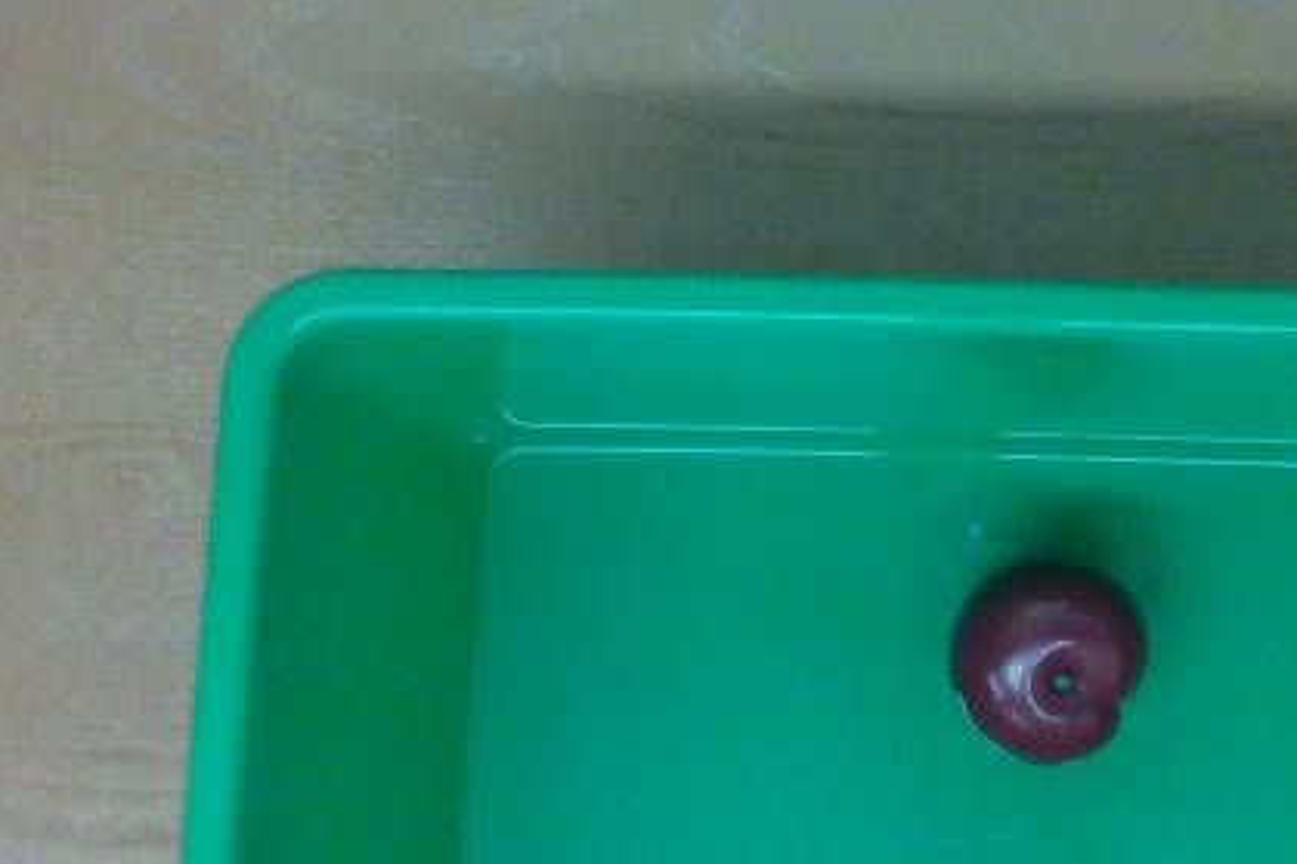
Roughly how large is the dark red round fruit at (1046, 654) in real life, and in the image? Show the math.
True span ≈ 4.9 cm
Edge pixels: (1003, 746), (1085, 572)
Span in pixels = √((1085 - 1003)² + (746 - 572)²) = 192 px
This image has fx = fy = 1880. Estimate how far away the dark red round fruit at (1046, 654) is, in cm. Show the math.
Distance from the camera = focal length × true span / span in pixels = 1880 × 4.9 / 192 = 48.0 cm
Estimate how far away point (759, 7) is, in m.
0.555
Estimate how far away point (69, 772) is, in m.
0.527
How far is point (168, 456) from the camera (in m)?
0.538
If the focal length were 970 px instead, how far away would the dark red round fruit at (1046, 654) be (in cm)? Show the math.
Distance from the camera = focal length × true span / span in pixels = 970 × 4.9 / 192 = 24.8 cm
